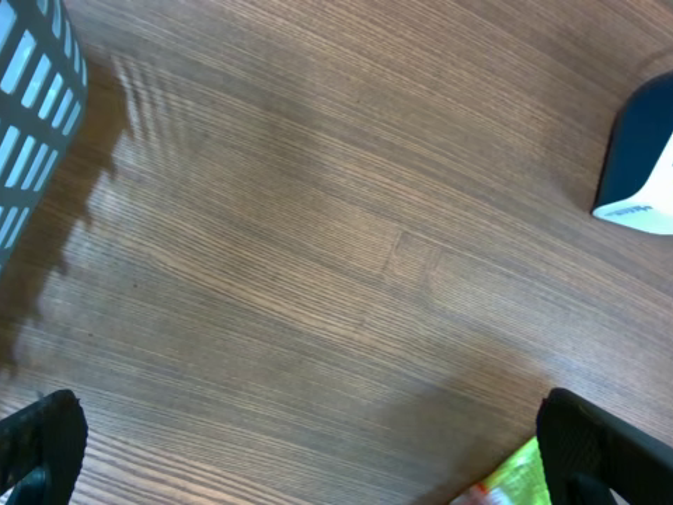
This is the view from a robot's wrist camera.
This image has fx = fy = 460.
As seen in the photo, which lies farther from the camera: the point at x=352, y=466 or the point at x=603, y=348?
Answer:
the point at x=603, y=348
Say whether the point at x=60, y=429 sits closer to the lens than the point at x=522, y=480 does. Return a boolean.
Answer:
true
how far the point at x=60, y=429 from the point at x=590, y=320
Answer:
approx. 42.0 centimeters
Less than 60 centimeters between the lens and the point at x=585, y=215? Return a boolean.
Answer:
true
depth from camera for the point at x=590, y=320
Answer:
approx. 40.3 centimeters
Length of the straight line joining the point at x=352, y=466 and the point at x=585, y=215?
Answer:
approx. 28.4 centimeters
